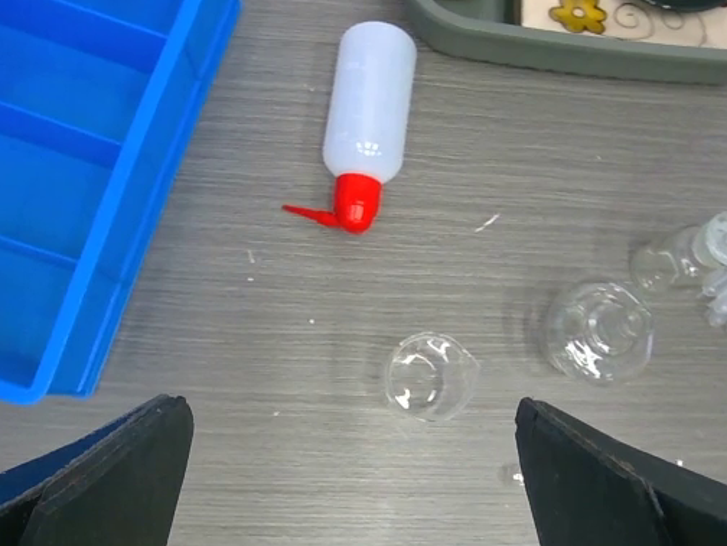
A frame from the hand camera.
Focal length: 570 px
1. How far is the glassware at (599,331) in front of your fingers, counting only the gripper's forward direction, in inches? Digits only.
6.4
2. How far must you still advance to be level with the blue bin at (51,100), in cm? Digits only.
33.8
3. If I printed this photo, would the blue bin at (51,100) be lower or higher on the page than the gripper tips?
higher
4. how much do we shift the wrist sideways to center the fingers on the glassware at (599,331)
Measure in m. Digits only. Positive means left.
-0.162
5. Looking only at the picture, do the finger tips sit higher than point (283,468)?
yes
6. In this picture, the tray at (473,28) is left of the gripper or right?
right
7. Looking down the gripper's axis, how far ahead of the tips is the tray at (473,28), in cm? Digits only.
34.9
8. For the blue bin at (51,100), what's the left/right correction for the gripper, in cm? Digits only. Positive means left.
+23.6
